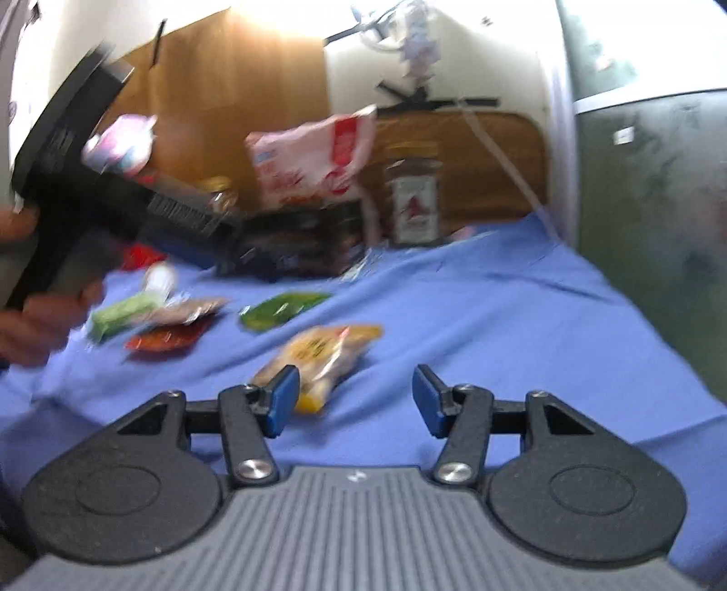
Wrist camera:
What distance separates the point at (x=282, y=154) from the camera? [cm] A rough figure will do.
52 centimeters
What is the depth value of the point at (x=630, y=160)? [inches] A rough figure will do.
12 inches
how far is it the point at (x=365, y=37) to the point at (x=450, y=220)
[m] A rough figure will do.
0.38 meters
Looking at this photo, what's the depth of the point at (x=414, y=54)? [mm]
440 millimeters
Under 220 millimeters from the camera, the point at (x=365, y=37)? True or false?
False
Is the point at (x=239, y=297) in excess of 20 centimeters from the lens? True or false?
True
